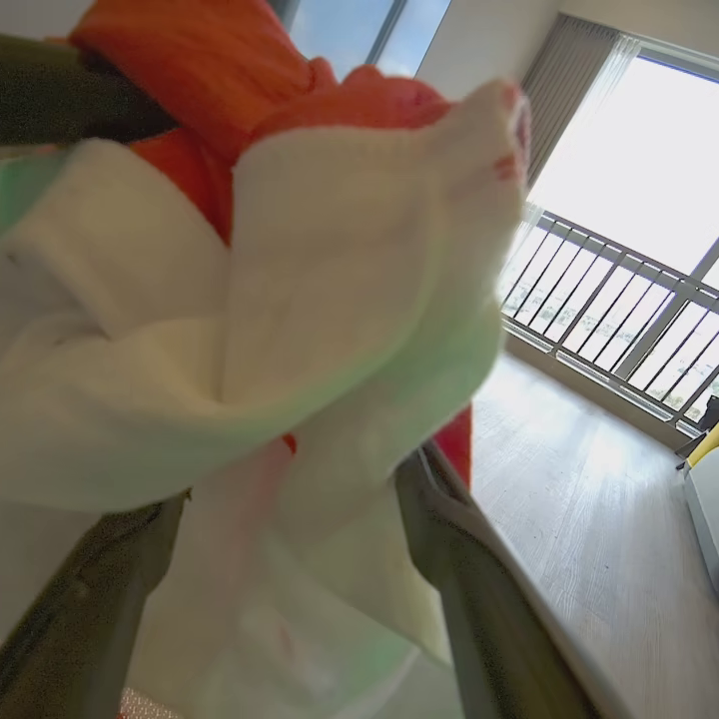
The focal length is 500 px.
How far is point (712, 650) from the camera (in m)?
1.188
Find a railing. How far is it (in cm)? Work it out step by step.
Pixel: (615, 313)
Endpoints: (629, 398), (688, 278)
Size in the image = sqrt((688 - 629)^2 + (398 - 278)^2) = 134 px
True size: about 81.8 cm
Distance from the camera = focal length * true size / size in the image = 500 * 81.8 / 134 = 305.2 cm
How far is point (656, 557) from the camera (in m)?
1.523
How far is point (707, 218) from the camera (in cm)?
292.1
